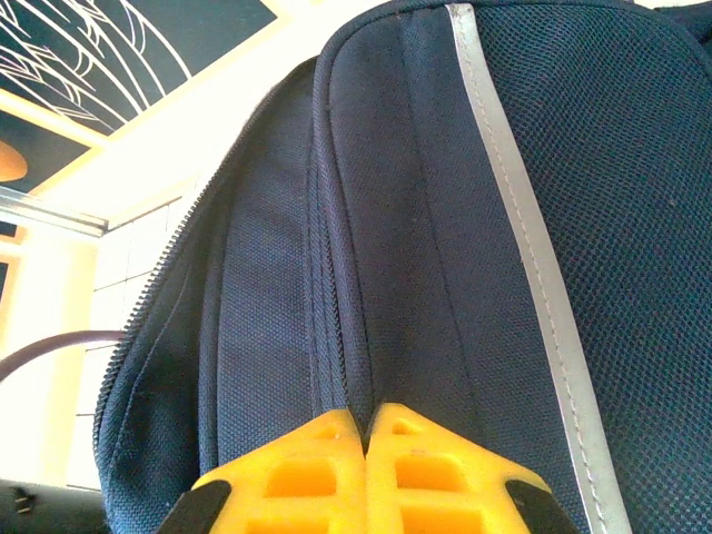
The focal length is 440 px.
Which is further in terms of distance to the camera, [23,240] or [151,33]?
[23,240]

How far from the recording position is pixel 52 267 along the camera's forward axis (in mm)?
742

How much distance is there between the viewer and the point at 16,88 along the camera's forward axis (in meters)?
0.476

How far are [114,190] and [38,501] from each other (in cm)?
62.6

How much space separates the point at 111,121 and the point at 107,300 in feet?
0.995

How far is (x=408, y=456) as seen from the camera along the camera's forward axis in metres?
0.070

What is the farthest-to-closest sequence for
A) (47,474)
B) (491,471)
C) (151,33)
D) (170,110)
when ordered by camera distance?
1. (47,474)
2. (170,110)
3. (151,33)
4. (491,471)

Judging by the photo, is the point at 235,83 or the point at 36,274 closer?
the point at 235,83

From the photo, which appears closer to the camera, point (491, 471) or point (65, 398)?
point (491, 471)

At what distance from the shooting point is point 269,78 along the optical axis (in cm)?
46.5

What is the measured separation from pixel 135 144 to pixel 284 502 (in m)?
0.619

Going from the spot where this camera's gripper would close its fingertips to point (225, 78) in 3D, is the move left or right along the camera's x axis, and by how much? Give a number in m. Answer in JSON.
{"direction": "left", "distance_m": 0.141}

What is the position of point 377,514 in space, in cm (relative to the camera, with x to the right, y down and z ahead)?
(0.3, 3.1, 5.6)

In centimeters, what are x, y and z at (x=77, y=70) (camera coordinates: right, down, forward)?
(-29.0, -20.9, 45.3)

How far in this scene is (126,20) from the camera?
397mm

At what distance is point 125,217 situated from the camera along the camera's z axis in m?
0.731

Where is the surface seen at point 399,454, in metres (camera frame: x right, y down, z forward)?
(0.007, 0.029, 0.070)

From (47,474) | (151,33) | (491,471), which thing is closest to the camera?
(491,471)

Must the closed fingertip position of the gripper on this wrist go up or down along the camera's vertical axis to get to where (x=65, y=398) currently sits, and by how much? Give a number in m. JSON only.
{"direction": "down", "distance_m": 0.172}

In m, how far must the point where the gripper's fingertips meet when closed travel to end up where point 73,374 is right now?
0.795

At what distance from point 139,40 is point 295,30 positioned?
152 mm

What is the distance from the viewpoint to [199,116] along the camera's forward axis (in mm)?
522

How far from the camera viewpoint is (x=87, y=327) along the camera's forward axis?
0.738 meters

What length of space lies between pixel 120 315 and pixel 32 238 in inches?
8.94

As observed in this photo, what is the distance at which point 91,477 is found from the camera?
62.0cm

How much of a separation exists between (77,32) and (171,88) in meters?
0.096

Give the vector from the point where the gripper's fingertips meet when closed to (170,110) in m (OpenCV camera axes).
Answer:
(-0.219, -0.223, 0.420)
